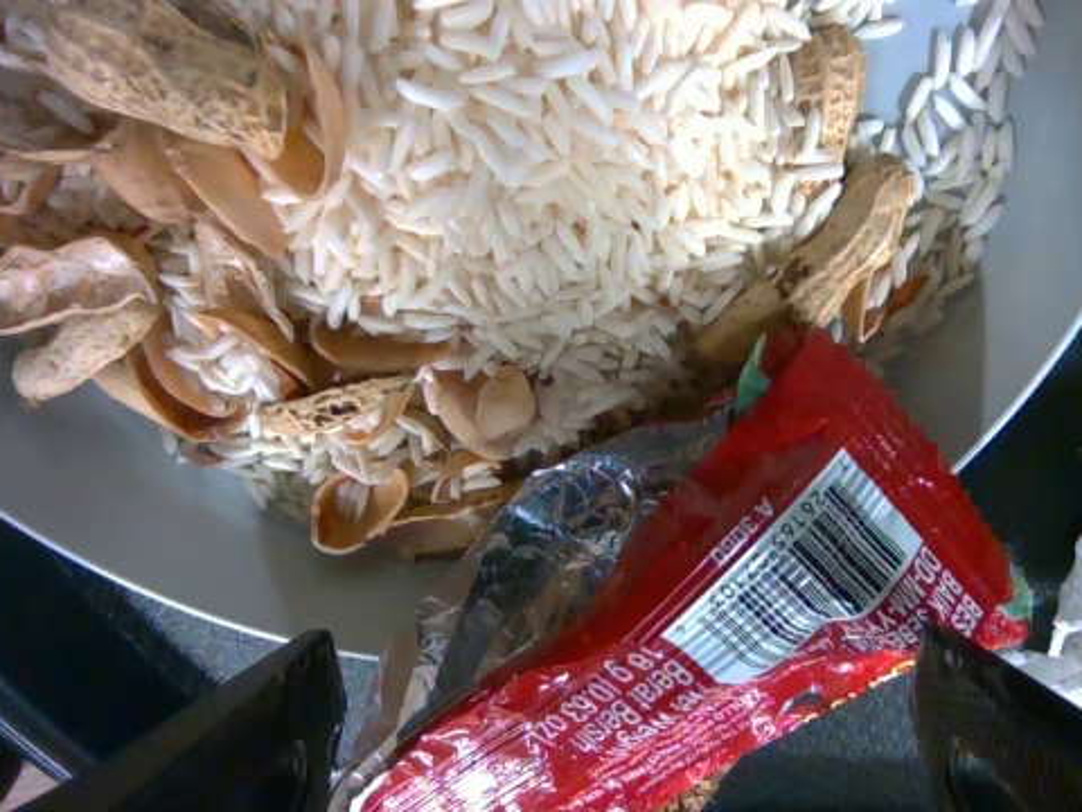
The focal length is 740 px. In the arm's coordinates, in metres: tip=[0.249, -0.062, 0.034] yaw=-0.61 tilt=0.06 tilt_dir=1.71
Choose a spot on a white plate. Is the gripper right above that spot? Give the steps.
White plate: at (61, 463)
Spot straight below the gripper: (625, 666)
Error right in the picture ~ -0.093 m
Error up in the picture ~ 0.013 m
Picture right, in the arm's axes = (cos(yaw), sin(yaw)) = (cos(-0.61), sin(-0.61)) = (0.820, -0.573)
Picture up, in the arm's axes = (-sin(yaw), cos(yaw)) = (0.573, 0.820)
Move = error right * picture right + error up * picture up = -0.093 * (0.820, -0.573) + 0.013 * (0.573, 0.820) = (-0.069, 0.064) m
Goal = tip + move = (0.249, -0.062) + (-0.069, 0.064) = (0.180, 0.002) m
Length of the move = sqrt((-0.069)**2 + 0.064**2) = 0.094 m
Lined up (within 0.02 m)? 0.094 >= 0.02, so no
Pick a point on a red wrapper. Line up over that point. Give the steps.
Red wrapper: at (819, 544)
Spot straight below the gripper: (625, 666)
Error right in the picture ~ 0.023 m
Error up in the picture ~ 0.020 m
Picture right, in the arm's axes = (cos(yaw), sin(yaw)) = (cos(-0.61), sin(-0.61)) = (0.820, -0.573)
Picture up, in the arm's axes = (-sin(yaw), cos(yaw)) = (0.573, 0.820)
Move = error right * picture right + error up * picture up = 0.023 * (0.820, -0.573) + 0.020 * (0.573, 0.820) = (0.030, 0.003) m
Goal = tip + move = (0.249, -0.062) + (0.030, 0.003) = (0.279, -0.059) m
Length of the move = sqrt(0.030**2 + 0.003**2) = 0.030 m
Already lined up (within 0.02 m)? 0.030 >= 0.02, so no
